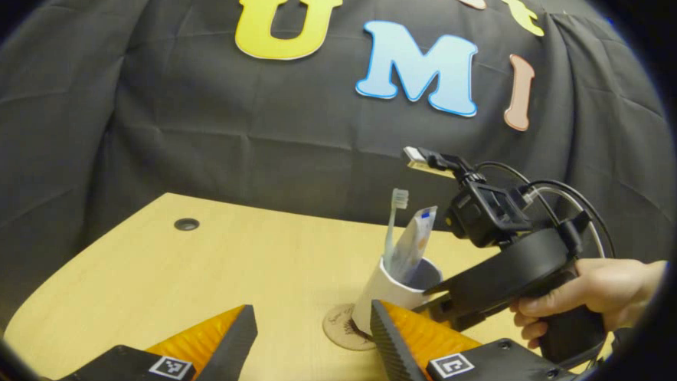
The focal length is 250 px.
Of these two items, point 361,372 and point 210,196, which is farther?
point 210,196

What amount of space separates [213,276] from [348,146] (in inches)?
22.44

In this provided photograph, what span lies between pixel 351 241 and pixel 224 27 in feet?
2.909

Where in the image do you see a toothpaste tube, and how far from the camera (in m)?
(415,240), 0.244 m

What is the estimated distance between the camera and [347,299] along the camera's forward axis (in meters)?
0.369

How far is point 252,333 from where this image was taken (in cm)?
12.3

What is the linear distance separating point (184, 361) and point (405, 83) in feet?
2.786

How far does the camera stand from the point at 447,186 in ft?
2.630

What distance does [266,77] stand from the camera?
2.202 ft

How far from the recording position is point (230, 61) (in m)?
0.638

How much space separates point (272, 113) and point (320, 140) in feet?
0.586

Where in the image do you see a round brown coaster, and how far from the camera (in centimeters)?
(344, 329), 29.6 centimeters

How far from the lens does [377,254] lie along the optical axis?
1.755ft

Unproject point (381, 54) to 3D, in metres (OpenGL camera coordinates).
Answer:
(0.154, 0.506, -0.681)

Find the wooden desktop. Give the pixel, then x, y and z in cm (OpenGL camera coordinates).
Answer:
[222, 274], at (-19.2, -16.2, -35.5)

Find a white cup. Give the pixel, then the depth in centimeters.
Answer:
[394,290], 23.6 centimeters

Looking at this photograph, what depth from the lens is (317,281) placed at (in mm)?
402

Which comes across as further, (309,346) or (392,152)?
(392,152)

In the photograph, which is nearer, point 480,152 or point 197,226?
point 197,226

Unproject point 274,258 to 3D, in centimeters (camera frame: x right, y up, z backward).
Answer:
(-12.1, -15.0, -44.3)

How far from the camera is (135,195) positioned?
0.670m
